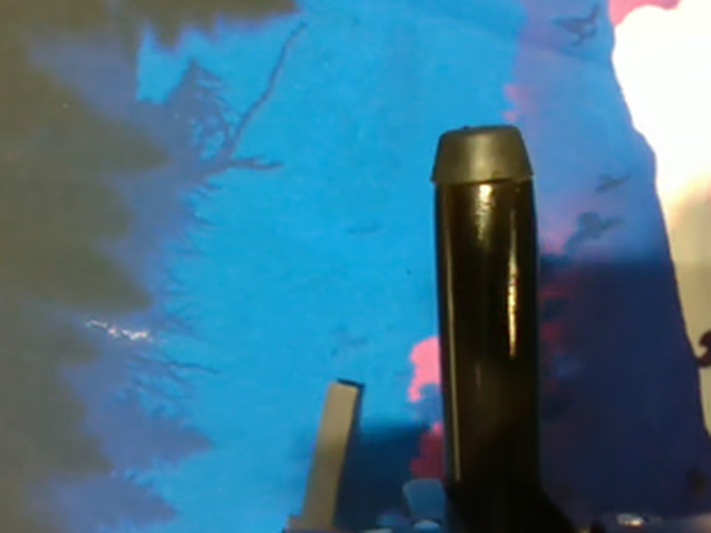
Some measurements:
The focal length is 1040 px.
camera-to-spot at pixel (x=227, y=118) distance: 34.2 centimeters
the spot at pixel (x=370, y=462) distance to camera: 34.1 centimeters
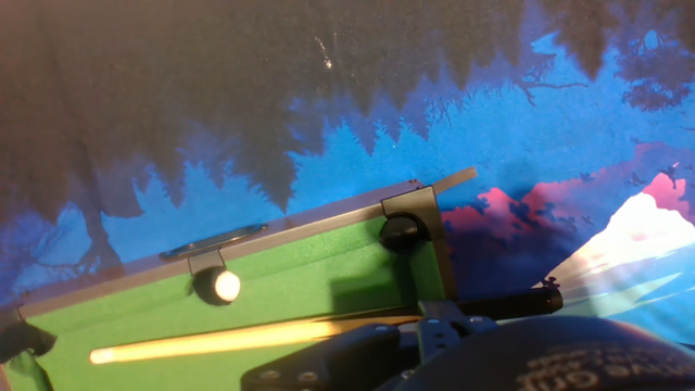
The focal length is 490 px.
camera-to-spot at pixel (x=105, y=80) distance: 40.3 centimeters
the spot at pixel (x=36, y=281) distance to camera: 42.5 centimeters
